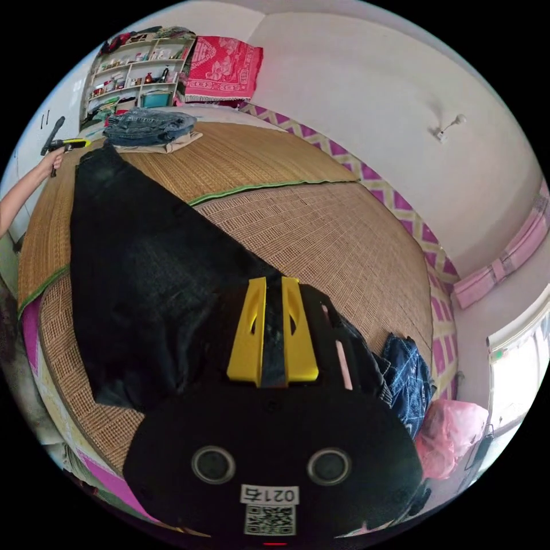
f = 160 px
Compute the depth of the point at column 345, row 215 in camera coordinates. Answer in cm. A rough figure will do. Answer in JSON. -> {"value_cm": 64}
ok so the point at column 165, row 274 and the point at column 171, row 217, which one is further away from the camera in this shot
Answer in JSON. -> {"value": "point at column 171, row 217"}
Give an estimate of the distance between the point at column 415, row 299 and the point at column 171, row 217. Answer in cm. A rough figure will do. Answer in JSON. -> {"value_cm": 91}
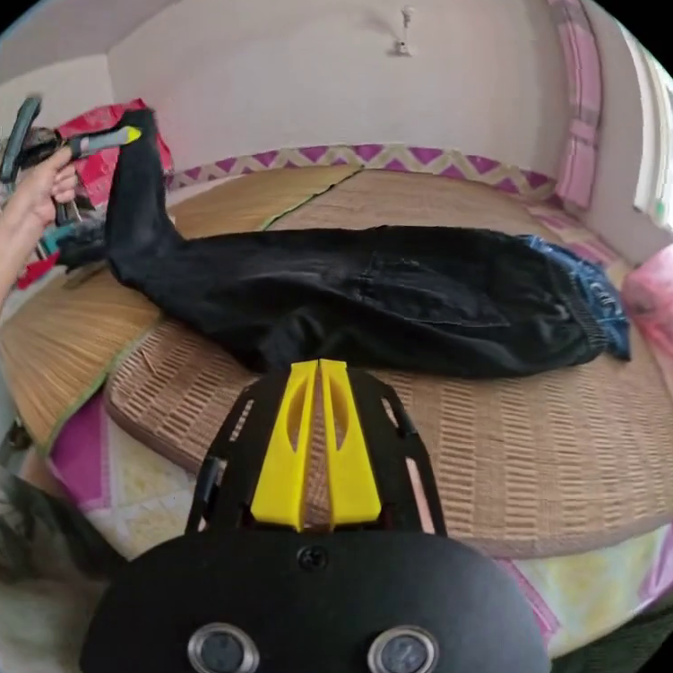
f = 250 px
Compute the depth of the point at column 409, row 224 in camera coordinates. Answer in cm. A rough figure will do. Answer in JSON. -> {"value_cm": 58}
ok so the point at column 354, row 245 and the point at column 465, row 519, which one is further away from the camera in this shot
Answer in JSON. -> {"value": "point at column 354, row 245"}
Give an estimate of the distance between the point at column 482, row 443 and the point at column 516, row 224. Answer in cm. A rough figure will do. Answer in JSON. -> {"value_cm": 85}
